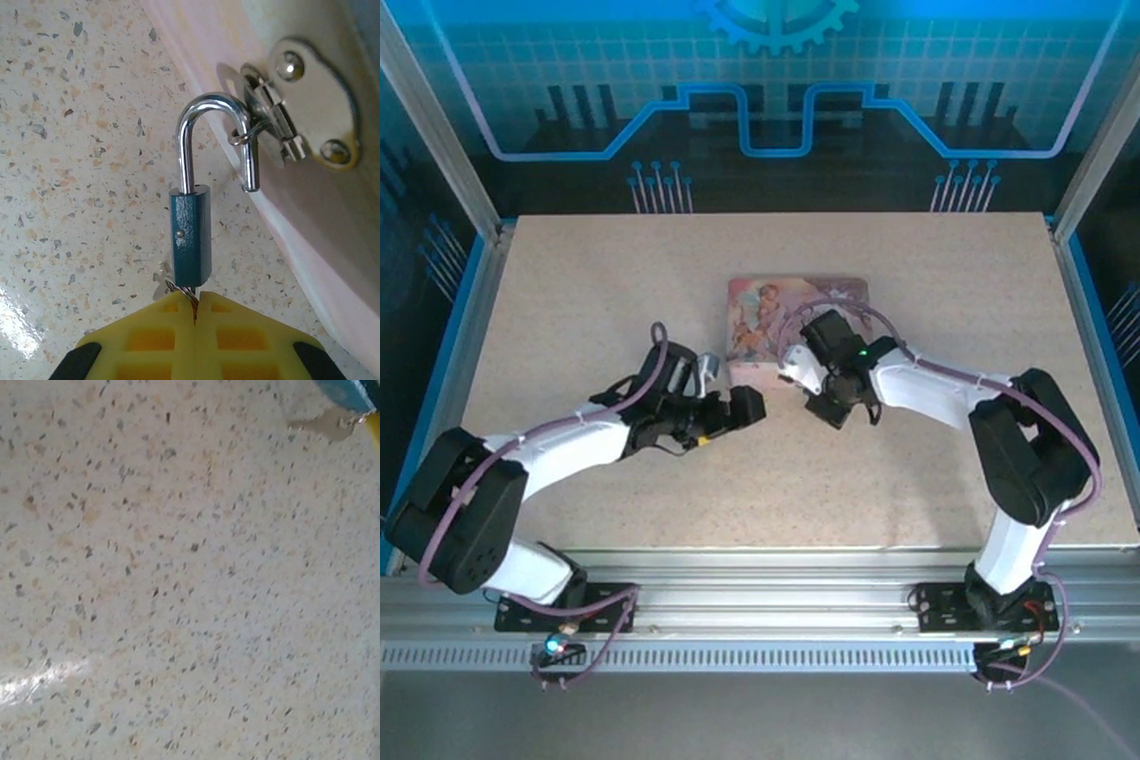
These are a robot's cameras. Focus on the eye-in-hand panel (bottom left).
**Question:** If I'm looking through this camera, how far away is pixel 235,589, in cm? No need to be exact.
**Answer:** 21 centimeters

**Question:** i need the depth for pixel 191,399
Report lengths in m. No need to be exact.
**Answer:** 0.17 meters

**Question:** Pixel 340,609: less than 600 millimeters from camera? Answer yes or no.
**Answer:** yes

